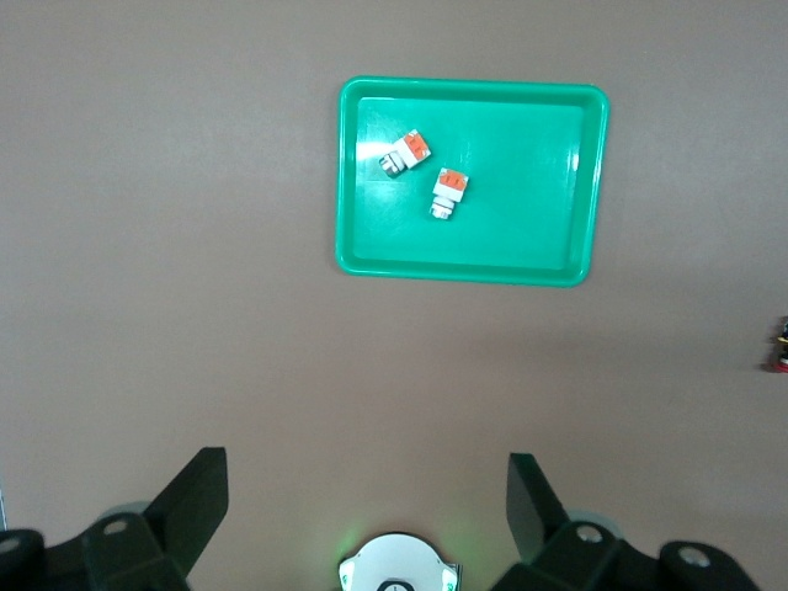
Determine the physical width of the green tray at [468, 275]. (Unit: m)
0.342 meters
